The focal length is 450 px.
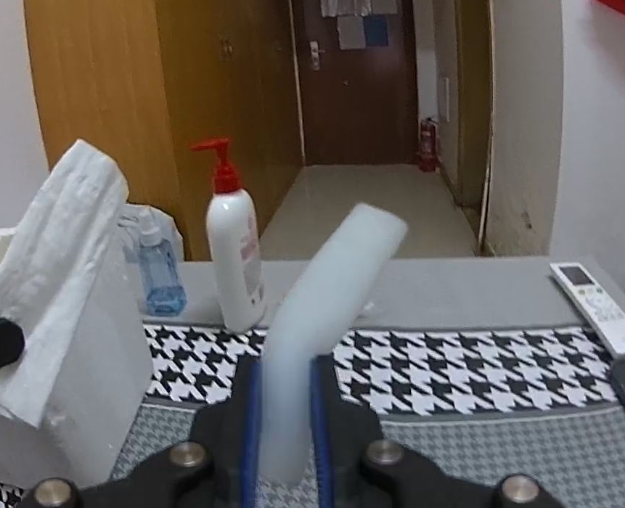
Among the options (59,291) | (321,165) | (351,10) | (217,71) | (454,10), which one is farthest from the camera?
(321,165)

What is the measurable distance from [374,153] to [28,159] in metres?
3.01

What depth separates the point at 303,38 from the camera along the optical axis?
11.606 feet

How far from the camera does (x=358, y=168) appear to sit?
12.645ft

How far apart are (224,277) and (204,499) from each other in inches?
14.69

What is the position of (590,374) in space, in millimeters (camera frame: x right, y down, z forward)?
(266, 114, 353)

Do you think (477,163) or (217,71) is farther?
(477,163)

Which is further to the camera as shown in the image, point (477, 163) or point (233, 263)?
point (477, 163)

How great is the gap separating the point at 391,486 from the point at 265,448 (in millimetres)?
54

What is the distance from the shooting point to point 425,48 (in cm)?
343.6

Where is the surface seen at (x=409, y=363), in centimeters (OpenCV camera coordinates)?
(9.1, 10.3, 40.3)

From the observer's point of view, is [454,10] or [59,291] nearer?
[59,291]

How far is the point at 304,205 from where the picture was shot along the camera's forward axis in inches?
121.42

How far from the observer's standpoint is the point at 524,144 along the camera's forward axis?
5.000ft

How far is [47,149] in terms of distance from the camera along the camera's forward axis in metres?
1.52

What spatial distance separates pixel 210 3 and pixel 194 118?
592mm

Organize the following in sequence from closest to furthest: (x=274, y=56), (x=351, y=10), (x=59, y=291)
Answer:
(x=59, y=291), (x=274, y=56), (x=351, y=10)

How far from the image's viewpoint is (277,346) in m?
0.13

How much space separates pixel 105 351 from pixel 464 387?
30.3cm

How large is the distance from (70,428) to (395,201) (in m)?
2.95

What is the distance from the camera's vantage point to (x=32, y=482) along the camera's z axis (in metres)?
0.25

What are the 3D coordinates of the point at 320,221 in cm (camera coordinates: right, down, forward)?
(5.0, -20.1, 277.9)

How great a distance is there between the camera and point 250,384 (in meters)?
0.11
